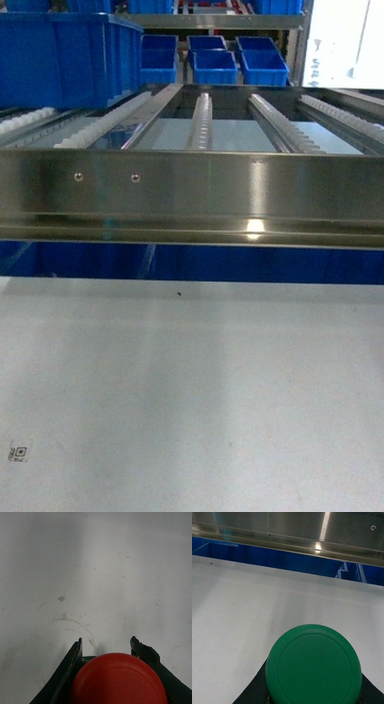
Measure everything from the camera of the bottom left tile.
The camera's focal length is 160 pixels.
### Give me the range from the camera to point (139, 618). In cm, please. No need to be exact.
15

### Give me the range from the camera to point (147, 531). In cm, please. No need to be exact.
18

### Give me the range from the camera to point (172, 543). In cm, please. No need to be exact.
17

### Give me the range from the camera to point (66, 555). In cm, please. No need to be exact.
16

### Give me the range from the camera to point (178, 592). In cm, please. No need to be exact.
16

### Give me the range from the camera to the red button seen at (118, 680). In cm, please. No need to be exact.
6

